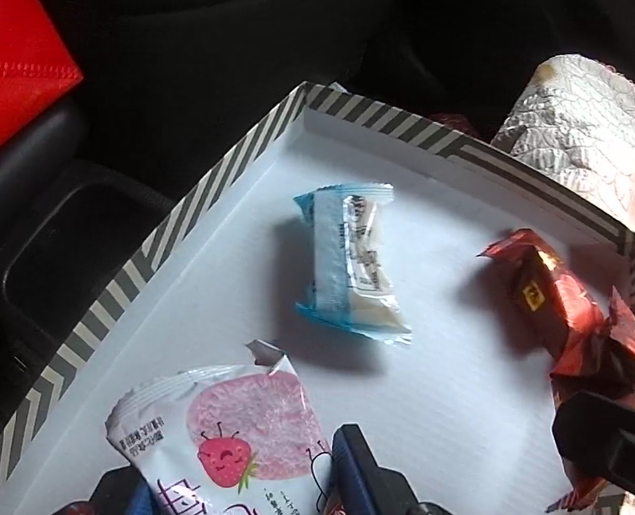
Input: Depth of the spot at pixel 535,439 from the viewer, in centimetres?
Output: The camera is 15 centimetres from the spot at pixel 535,439.
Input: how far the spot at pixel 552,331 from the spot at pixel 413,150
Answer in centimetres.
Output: About 12 centimetres, straight-line.
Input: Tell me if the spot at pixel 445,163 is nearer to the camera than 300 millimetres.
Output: Yes.
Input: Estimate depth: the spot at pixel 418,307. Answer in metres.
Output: About 0.18 metres.
